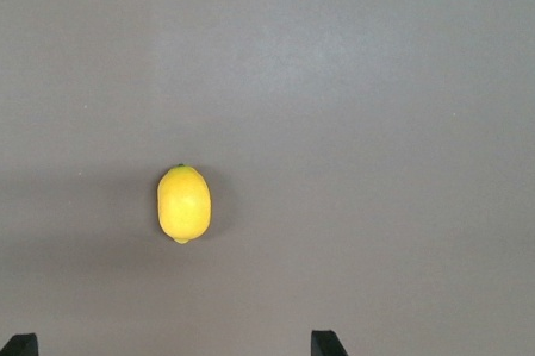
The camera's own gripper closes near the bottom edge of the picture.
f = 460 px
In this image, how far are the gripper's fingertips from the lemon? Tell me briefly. approx 13.9 in
